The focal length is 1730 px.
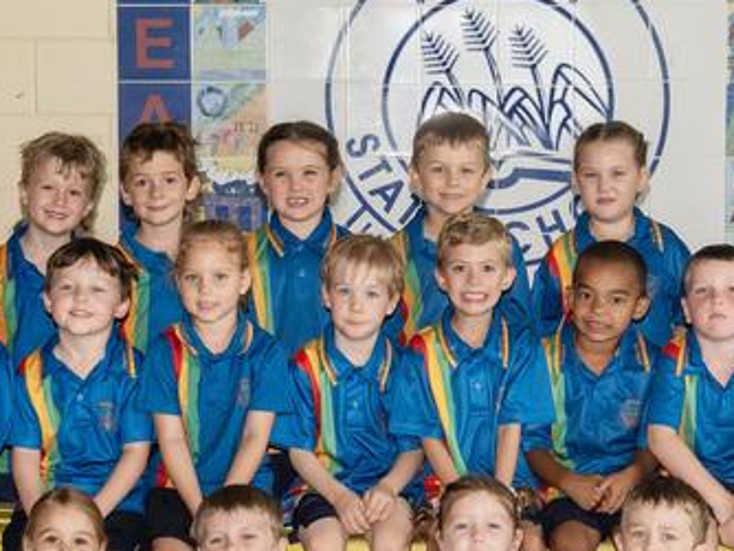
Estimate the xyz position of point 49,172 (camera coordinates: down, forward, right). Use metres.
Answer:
(-0.26, 4.40, -0.79)

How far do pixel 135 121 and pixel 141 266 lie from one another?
97cm

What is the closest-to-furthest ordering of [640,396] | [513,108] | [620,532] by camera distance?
1. [620,532]
2. [640,396]
3. [513,108]

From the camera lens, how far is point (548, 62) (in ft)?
17.2

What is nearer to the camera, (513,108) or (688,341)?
(688,341)

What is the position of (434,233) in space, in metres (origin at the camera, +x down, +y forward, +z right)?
(-0.11, 4.46, 0.17)

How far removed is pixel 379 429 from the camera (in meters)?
4.00

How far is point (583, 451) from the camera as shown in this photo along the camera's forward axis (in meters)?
4.05

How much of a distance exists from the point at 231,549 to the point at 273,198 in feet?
4.51

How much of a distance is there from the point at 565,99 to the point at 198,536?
2.28 m

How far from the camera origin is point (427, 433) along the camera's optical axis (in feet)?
12.8

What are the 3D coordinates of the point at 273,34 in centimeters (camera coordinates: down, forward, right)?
(-73, 527, -28)

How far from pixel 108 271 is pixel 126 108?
1.48m

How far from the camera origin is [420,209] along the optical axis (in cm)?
515

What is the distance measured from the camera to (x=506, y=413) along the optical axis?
12.9 feet

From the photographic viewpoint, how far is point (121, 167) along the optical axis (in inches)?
182

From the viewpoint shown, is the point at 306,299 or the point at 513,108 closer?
the point at 306,299

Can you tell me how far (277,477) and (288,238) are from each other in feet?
2.32

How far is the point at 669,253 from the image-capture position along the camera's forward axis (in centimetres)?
445

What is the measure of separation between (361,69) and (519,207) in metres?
0.64

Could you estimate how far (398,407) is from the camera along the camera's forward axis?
3.92 metres

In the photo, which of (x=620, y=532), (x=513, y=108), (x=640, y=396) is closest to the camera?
(x=620, y=532)
